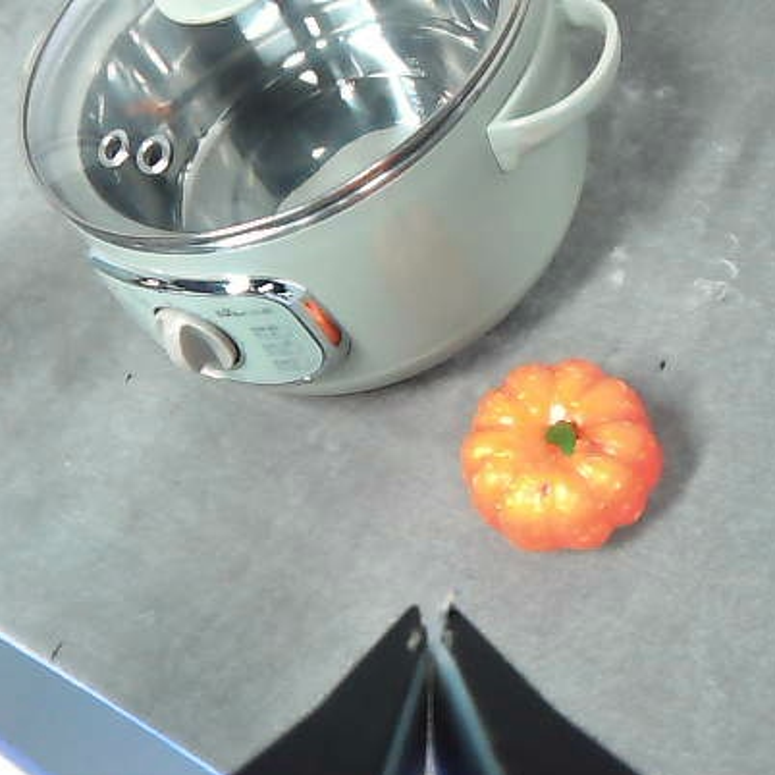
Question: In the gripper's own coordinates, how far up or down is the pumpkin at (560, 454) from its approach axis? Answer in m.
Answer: down 0.050

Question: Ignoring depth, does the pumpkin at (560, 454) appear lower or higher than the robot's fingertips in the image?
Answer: higher

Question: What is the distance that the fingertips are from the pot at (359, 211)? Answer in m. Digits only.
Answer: 0.228

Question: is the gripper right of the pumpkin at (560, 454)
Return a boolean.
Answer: false

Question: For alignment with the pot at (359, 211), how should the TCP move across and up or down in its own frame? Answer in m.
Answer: left 0.026, then up 0.042

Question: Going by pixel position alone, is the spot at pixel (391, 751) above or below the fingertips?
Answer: below

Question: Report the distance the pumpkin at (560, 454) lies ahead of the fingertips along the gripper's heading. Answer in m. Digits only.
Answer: 0.207

